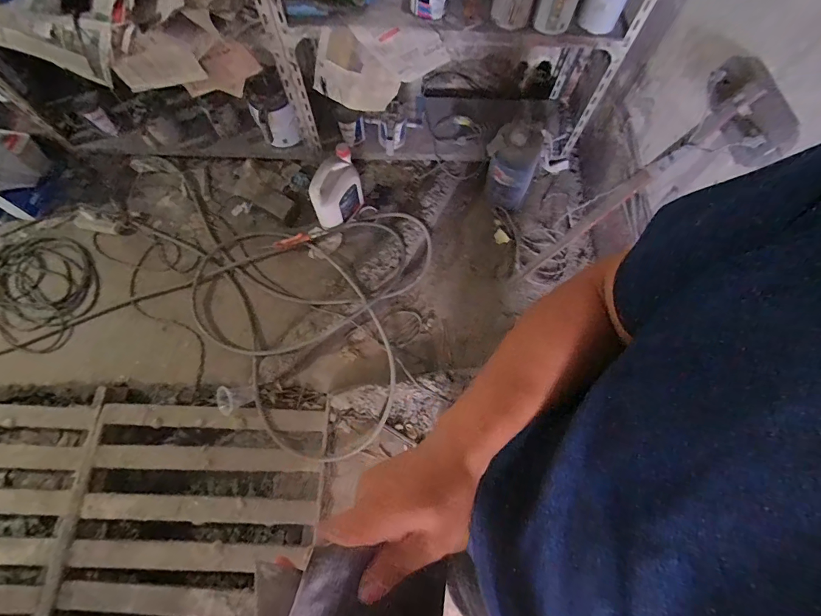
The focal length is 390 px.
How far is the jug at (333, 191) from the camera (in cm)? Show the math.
Edges: (344, 143), (325, 229)
True size ≈ 32.5 cm
Size in the image = √((344 - 325)² + (229 - 143)²) = 88 px
Depth = focal length × true size / size in the image = 390 × 32.5 / 88 = 144.0 cm
